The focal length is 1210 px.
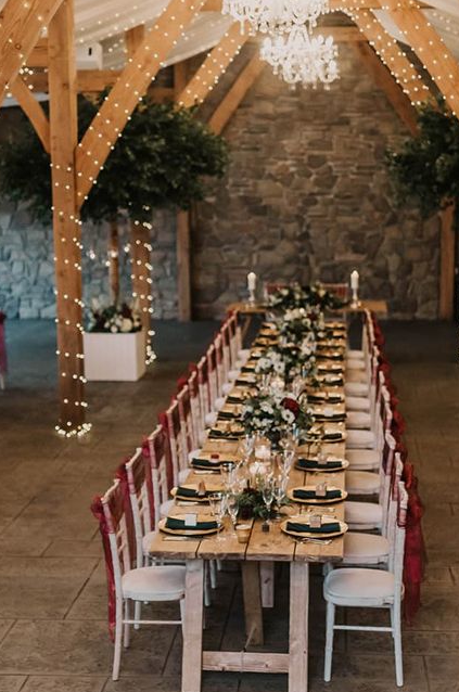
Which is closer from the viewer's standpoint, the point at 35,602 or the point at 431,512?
the point at 35,602

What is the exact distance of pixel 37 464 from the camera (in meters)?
10.1

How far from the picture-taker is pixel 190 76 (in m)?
18.2

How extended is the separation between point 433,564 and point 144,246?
7761mm

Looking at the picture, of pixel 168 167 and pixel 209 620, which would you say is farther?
pixel 168 167

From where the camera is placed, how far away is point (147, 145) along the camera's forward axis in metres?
12.6

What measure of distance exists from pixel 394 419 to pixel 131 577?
8.03 feet

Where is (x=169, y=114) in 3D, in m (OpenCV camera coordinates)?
(-0.65, -2.52, 13.08)

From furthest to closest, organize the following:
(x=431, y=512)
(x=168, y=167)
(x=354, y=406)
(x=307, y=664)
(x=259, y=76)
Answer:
(x=259, y=76) → (x=168, y=167) → (x=354, y=406) → (x=431, y=512) → (x=307, y=664)

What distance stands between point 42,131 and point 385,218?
850 cm

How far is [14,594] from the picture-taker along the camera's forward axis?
7.04 metres

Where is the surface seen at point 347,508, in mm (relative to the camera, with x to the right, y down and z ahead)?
(711, 976, 7265)

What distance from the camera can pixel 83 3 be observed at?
11796 mm

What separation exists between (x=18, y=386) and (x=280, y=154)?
267 inches

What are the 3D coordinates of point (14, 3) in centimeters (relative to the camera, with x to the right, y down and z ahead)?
(-126, -201, 706)

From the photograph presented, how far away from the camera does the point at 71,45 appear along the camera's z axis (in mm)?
10490

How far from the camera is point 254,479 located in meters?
6.62

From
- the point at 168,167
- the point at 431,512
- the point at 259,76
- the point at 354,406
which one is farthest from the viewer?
the point at 259,76

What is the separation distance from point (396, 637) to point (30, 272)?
14027mm

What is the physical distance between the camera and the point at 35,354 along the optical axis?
15.7 m

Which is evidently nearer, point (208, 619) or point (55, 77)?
point (208, 619)

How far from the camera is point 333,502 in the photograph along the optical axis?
647cm

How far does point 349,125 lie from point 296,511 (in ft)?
41.9
